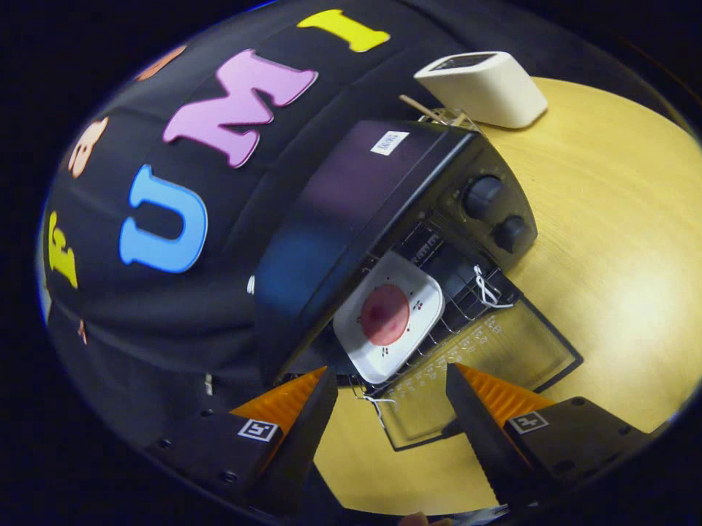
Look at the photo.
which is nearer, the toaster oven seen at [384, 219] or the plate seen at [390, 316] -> the toaster oven
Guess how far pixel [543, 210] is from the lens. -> 23 centimeters
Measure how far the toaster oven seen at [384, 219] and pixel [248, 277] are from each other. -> 69 centimeters
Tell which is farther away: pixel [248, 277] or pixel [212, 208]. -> pixel [248, 277]
